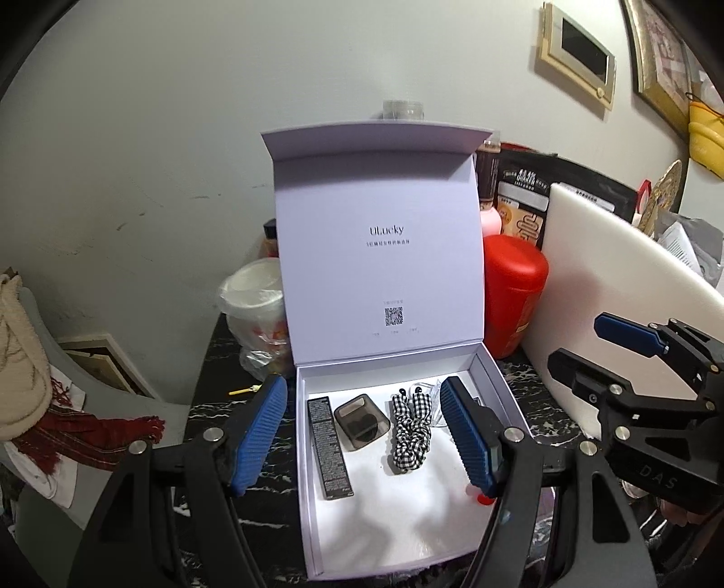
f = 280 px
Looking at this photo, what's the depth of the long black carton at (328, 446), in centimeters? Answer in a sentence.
Along the camera's viewing axis, the long black carton at (328, 446) is 25.6 cm out.
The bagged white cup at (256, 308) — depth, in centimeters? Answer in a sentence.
The camera sees the bagged white cup at (256, 308) at a depth of 27.2 cm.
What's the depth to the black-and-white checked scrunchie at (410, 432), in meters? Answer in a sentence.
The z-distance from the camera to the black-and-white checked scrunchie at (410, 432) is 0.265 m.
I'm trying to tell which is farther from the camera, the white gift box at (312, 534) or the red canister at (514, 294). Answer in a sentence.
Between the red canister at (514, 294) and the white gift box at (312, 534), the one that lies farther from the camera is the red canister.
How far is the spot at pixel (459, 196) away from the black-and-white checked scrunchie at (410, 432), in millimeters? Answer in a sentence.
The direct distance between the spot at pixel (459, 196) and the black-and-white checked scrunchie at (410, 432) works out to 260 mm.
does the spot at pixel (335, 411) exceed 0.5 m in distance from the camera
No
